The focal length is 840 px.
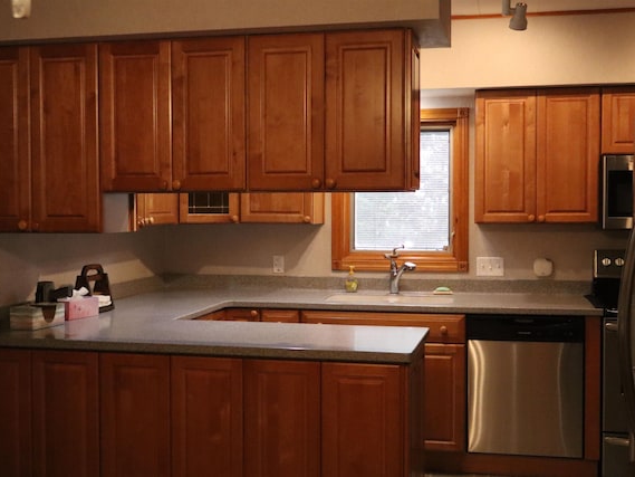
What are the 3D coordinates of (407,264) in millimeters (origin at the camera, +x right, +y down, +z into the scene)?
(559, 159, 5194)

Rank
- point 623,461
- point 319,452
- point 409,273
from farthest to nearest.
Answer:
point 409,273 > point 623,461 > point 319,452

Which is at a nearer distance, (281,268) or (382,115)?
(382,115)

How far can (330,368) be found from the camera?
3.28m

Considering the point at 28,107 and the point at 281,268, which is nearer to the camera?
the point at 28,107

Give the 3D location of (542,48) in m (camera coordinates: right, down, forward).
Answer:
(1.28, -1.08, 4.78)

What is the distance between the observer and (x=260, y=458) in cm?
335

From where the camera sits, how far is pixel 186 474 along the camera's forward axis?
3.42 meters

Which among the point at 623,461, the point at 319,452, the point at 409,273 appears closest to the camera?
the point at 319,452

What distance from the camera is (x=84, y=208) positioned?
374 centimetres

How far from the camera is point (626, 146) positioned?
4.74 metres

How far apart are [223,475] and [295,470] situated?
303 millimetres

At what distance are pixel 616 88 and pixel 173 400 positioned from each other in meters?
3.04

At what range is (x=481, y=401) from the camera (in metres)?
4.68

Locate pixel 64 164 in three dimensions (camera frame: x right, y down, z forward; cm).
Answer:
(-113, -33, 375)

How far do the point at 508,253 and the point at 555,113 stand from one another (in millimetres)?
929

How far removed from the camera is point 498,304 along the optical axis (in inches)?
185

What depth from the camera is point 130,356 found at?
3.48 metres

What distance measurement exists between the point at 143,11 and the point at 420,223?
2.49 metres

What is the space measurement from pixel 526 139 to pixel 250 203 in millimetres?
1705

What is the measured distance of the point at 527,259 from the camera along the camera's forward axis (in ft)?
17.2

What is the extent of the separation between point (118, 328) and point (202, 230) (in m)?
1.95
